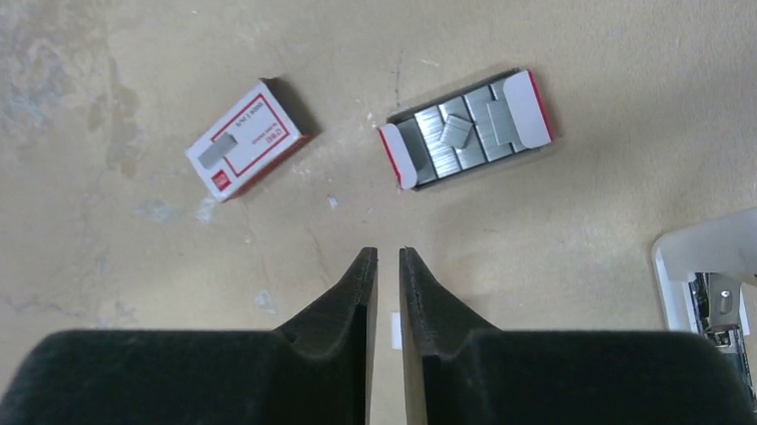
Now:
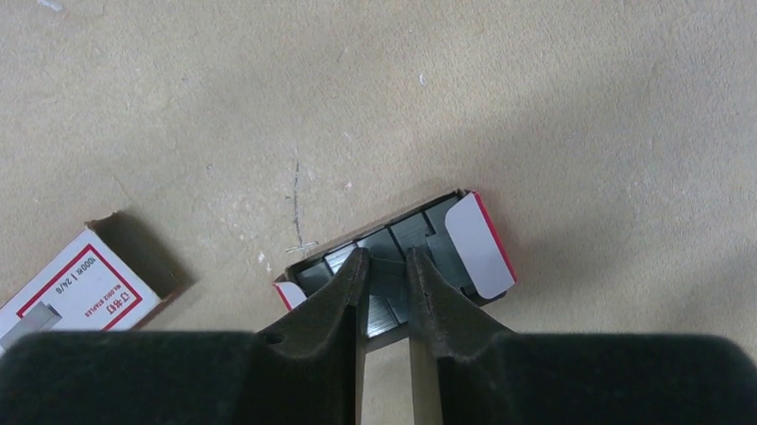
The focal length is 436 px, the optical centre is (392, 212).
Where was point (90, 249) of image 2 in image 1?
[260, 97]
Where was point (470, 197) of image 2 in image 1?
[525, 73]
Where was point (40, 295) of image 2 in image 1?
[226, 127]
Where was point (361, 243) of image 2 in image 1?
[441, 106]
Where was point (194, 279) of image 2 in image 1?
[322, 128]
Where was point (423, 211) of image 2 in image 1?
[489, 84]
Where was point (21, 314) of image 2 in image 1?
[213, 140]
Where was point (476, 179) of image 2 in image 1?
[533, 64]
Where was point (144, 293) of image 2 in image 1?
[291, 130]
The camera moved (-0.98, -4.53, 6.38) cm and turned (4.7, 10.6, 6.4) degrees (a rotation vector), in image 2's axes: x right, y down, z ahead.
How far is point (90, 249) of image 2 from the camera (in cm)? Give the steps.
Match in image 1: (260, 97)
Lens distortion: small
Without the rotation = (260, 97) rotated by (-4.7, -10.6, -6.4) degrees = (158, 148)
Disparity in y = 148 - 249 = -101 px
Pixels from centre = 148 - 212 = -64 px
Depth = (focal length * move down - pixels from centre * move ahead) / disparity = (436 * (-4.53) - (-64) * 6.38) / (-101) = (-1975.08 - (-408.32)) / (-101) = -1566.76 / (-101) = 15.5 cm
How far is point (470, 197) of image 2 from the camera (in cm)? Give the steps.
Match in image 1: (525, 73)
Lens distortion: small
Without the rotation = (525, 73) rotated by (-4.7, -10.6, -6.4) degrees = (426, 107)
Disparity in y = 107 - 197 = -90 px
Pixels from centre = 107 - 212 = -105 px
Depth = (focal length * move down - pixels from centre * move ahead) / disparity = (436 * (-4.53) - (-105) * 6.38) / (-90) = (-1975.08 - (-669.9)) / (-90) = -1305.18 / (-90) = 14.5 cm
